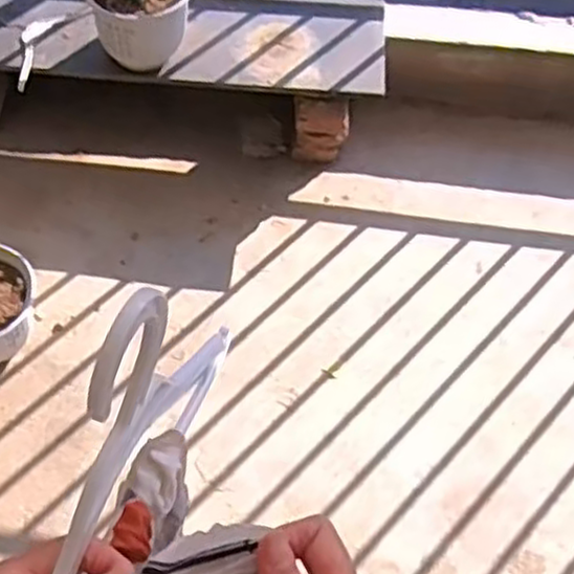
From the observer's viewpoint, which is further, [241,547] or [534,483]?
[534,483]

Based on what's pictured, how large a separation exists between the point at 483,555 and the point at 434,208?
2.672 ft

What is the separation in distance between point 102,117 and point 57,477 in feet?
3.146

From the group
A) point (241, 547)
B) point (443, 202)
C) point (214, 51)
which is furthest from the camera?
point (443, 202)

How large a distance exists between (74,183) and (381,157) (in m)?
0.770

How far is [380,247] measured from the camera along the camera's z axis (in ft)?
6.073

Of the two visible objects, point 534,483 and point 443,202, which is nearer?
point 534,483

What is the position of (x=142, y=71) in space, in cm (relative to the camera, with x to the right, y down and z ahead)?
(-32.2, -47.6, 172.8)

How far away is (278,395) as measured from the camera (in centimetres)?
161.2

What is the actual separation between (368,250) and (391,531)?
643 mm

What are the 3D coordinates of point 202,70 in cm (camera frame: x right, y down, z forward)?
(-18.8, -47.0, 172.1)

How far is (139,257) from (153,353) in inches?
56.63

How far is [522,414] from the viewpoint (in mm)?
1644

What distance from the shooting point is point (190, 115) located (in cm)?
195.3

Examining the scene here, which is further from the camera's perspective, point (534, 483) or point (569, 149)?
point (569, 149)

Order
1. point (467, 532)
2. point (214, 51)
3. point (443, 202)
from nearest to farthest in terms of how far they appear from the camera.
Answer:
1. point (467, 532)
2. point (214, 51)
3. point (443, 202)

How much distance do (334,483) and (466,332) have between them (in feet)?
1.597

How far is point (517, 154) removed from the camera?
6.937 ft

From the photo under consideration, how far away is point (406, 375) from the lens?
1.686 meters

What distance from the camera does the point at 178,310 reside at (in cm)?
168.1

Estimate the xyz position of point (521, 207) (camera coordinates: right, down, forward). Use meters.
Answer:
(0.537, -0.180, 1.932)

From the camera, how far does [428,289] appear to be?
1814 mm

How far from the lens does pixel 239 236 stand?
71.99 inches
